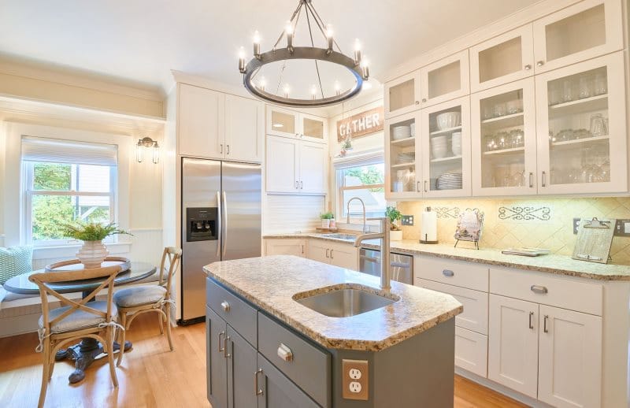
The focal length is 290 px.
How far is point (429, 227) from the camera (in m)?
2.80
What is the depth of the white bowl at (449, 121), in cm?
261.9
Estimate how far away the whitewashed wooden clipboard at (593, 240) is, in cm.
191.4
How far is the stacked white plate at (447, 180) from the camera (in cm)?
263.7
